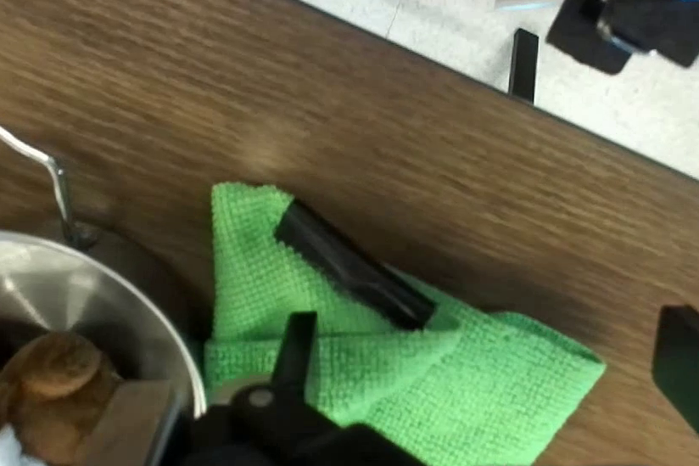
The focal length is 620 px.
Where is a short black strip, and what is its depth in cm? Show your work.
Position in the image: (355, 267)
Endpoints: (281, 216), (425, 326)
Span in the image = sqrt((425 - 281)**2 + (326 - 216)**2) = 181 px
Physical span ~ 5.1 cm
Depth = focal length * physical span / span in the image = 620 * 5.1 / 181 = 17.5 cm
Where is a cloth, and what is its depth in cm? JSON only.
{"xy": [496, 383], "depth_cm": 18.8}
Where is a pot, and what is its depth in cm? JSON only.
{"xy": [118, 311], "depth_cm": 18.4}
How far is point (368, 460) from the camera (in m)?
0.089
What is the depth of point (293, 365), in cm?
12.7
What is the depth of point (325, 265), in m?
0.175
